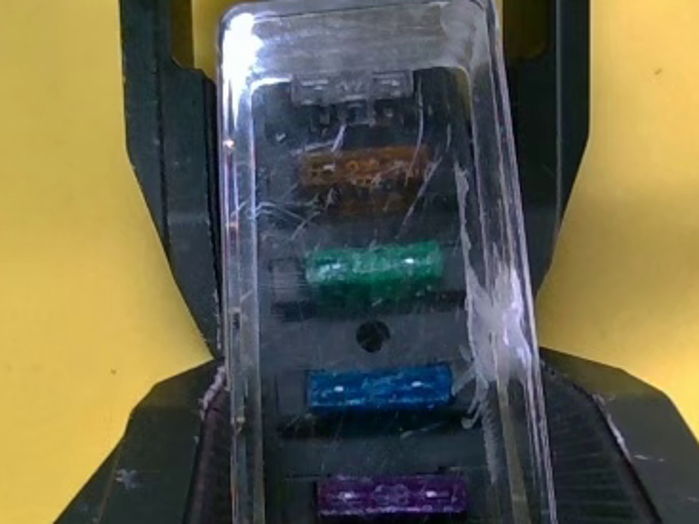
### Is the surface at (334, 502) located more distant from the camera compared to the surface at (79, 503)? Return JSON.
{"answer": true}

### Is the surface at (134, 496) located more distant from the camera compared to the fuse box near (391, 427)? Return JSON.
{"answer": false}

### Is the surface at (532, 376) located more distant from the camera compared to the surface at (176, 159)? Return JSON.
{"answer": false}

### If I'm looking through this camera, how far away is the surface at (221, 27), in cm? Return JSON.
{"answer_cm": 10.7}

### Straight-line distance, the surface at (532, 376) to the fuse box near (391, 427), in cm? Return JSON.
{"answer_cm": 1.9}

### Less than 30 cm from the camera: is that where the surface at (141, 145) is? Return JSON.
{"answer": true}

